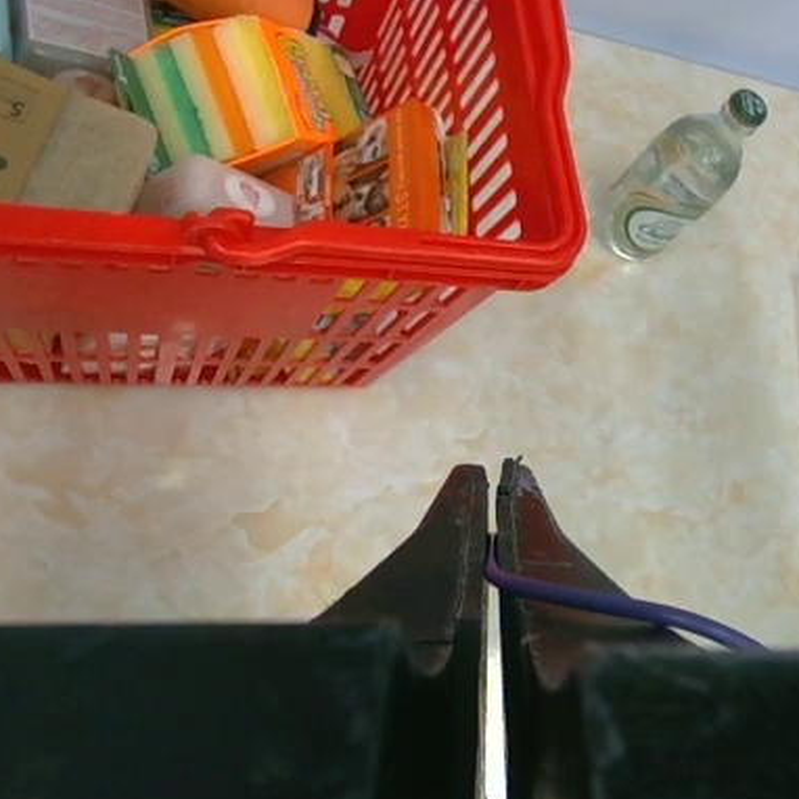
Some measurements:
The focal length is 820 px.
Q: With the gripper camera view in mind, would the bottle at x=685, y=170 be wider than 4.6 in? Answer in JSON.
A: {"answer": false}
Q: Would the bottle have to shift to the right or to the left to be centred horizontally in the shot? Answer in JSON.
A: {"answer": "left"}
